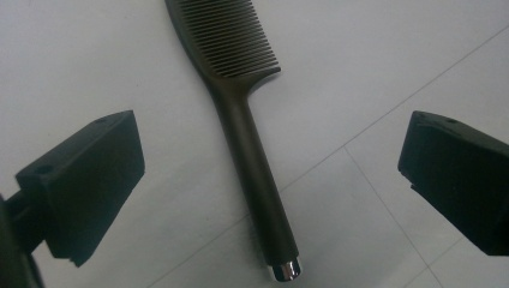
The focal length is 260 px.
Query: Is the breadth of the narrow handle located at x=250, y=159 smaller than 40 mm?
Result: Yes.
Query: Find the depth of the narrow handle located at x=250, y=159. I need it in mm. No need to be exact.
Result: Approximately 145 mm.
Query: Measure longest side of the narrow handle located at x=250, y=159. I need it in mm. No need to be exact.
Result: Approximately 95 mm.
